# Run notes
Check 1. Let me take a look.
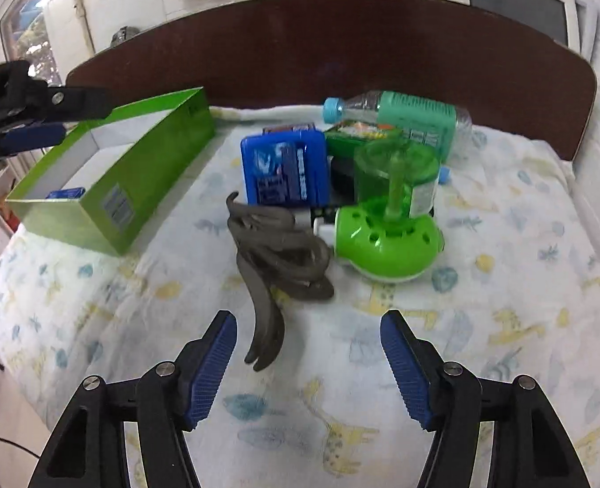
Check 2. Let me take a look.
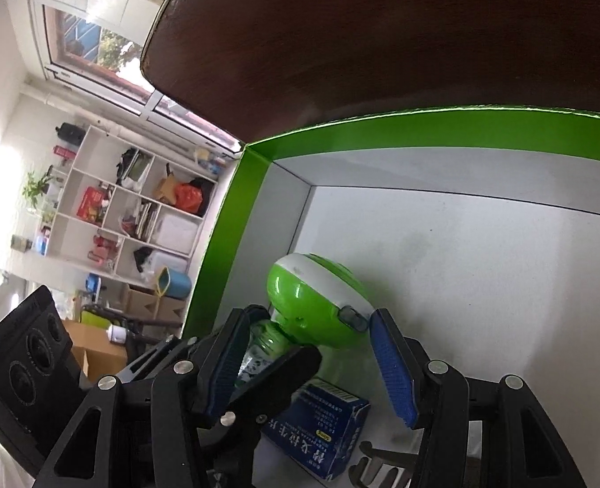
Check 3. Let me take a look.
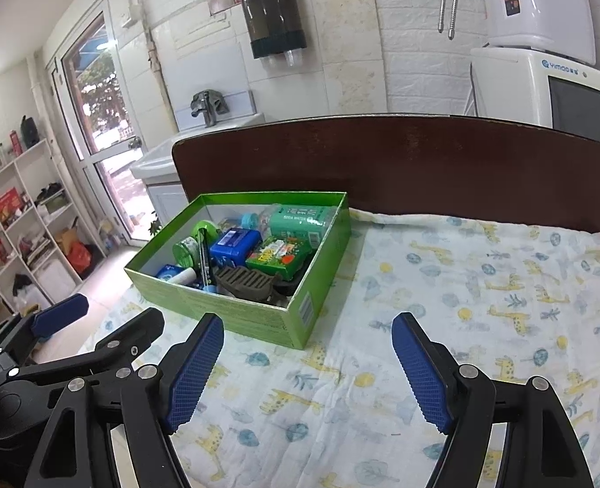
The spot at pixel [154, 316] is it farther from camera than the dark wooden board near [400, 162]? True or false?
False.

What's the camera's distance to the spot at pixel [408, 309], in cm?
27.6 cm.

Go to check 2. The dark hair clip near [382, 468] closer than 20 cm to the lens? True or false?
True.

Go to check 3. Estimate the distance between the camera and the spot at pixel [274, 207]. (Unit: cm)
42.5 cm.

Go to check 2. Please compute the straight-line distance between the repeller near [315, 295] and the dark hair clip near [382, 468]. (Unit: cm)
10.4 cm.

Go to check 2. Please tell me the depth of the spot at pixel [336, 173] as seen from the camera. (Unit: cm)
16.8 cm.

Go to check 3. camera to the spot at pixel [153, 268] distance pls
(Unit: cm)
38.5 cm.

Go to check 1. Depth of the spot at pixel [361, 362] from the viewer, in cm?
13.6 cm.

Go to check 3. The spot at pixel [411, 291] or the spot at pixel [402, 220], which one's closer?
The spot at pixel [411, 291].

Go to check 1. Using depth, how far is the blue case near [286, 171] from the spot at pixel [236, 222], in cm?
4.6 cm.

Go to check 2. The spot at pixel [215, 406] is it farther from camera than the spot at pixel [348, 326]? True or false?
False.

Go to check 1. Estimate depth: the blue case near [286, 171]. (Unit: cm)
17.3 cm.

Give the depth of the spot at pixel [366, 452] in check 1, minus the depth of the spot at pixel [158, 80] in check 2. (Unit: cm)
-7.3 cm.

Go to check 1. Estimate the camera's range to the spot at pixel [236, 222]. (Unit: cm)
16.6 cm.

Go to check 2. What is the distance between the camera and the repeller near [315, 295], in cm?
11.2 cm.

